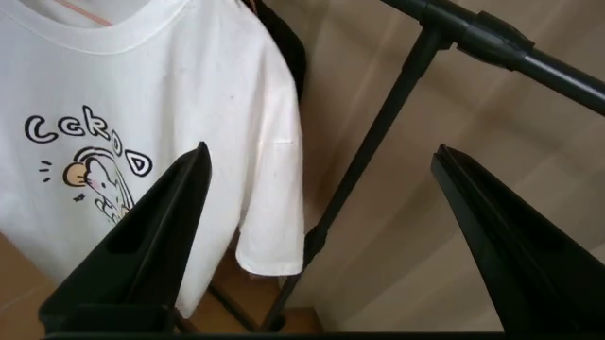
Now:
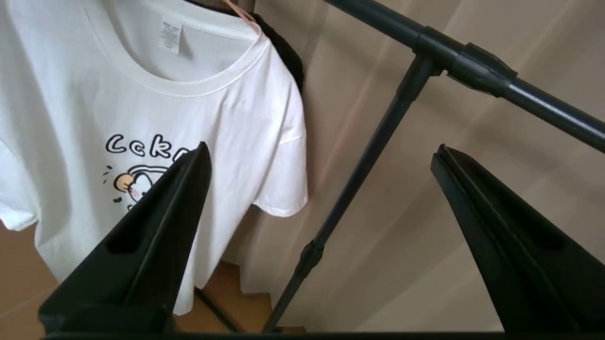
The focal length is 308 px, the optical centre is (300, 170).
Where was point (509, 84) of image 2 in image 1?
[524, 56]
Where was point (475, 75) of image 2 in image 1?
[487, 46]
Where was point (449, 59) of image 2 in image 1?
[459, 29]
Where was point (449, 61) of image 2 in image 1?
[459, 32]
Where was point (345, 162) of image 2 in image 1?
[348, 149]
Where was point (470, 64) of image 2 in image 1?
[482, 35]
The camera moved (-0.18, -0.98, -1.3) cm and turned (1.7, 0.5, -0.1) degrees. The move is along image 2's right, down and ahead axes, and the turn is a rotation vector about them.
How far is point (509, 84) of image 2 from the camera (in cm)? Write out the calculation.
Match in image 1: (524, 56)
Lens distortion: small
Corrected for the turn = (524, 56) rotated by (-1.7, -0.5, 0.1) degrees = (518, 67)
Disparity in y = 67 - 84 = -17 px
Pixels from centre = 67 - 170 = -103 px
Depth = (focal length * move down - pixels from centre * move ahead) / disparity = (308 * (-0.98) - (-103) * (-1.3)) / (-17) = (-301.84 - 133.9) / (-17) = -435.74 / (-17) = 25.6 cm
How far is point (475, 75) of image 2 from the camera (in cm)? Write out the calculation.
Match in image 1: (487, 46)
Lens distortion: small
Corrected for the turn = (487, 46) rotated by (-1.7, -0.5, 0.1) degrees = (481, 57)
Disparity in y = 57 - 75 = -18 px
Pixels from centre = 57 - 170 = -113 px
Depth = (focal length * move down - pixels from centre * move ahead) / disparity = (308 * (-0.98) - (-113) * (-1.3)) / (-18) = (-301.84 - 146.9) / (-18) = -448.74 / (-18) = 24.9 cm
